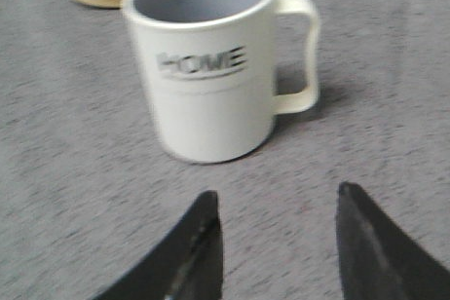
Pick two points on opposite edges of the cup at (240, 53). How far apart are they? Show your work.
Physical size ≈ 10.8 cm
Edge pixels: (142, 81), (318, 32)
Size in the image = √((318 - 142)² + (81 - 32)²) = 183 px
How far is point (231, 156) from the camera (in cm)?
28.3
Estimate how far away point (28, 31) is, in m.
0.451
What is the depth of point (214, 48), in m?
0.236
